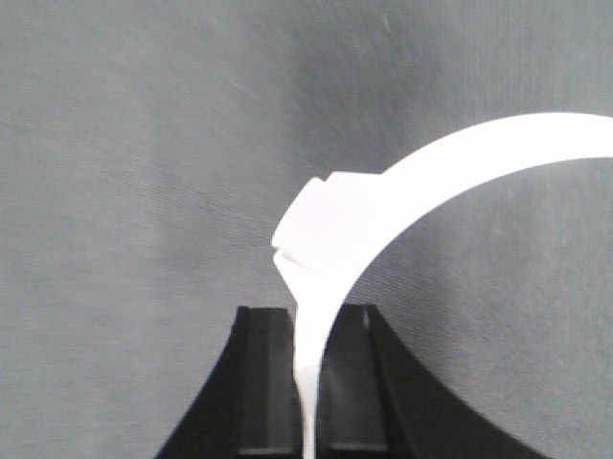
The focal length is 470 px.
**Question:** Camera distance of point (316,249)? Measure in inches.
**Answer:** approximately 3.9 inches

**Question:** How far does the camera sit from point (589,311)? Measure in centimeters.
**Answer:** approximately 21.5 centimeters

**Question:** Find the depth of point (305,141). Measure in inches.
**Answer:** approximately 8.9 inches

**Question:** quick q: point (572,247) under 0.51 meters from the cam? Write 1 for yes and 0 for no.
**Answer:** 1

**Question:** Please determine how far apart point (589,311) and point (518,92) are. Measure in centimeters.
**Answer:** approximately 10.4 centimeters

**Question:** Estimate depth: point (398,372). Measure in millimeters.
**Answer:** approximately 84 millimeters

